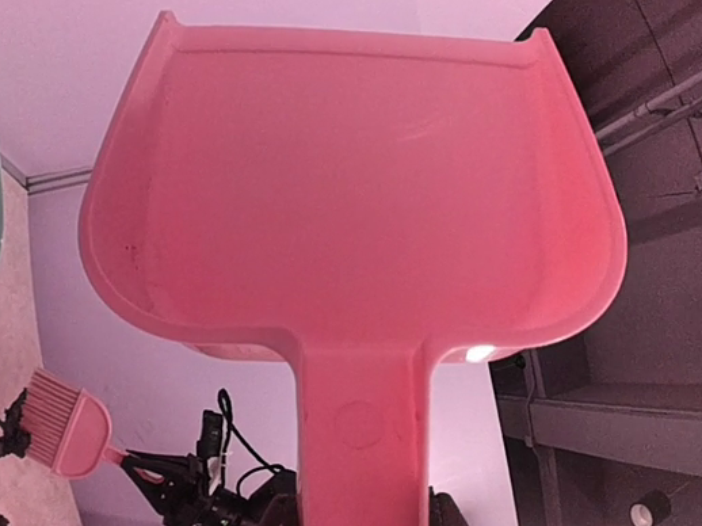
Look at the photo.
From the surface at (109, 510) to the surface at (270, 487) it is 0.540 meters.
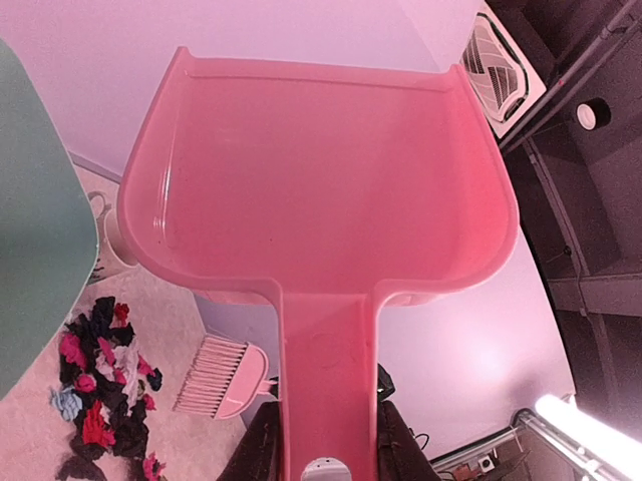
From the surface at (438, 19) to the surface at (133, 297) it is 0.875 meters.
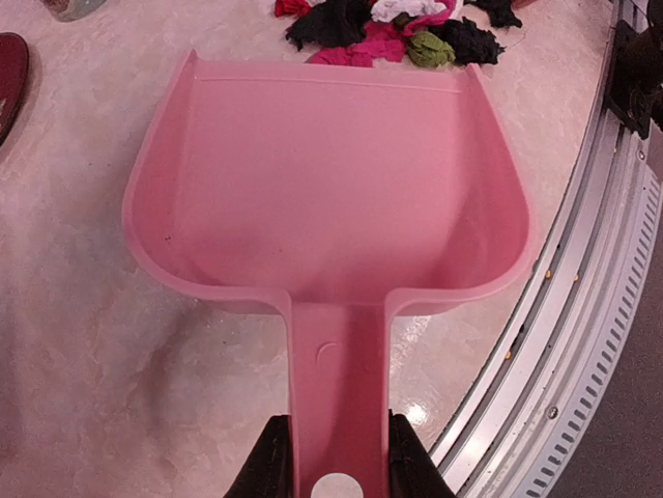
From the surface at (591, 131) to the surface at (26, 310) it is 0.504 meters.
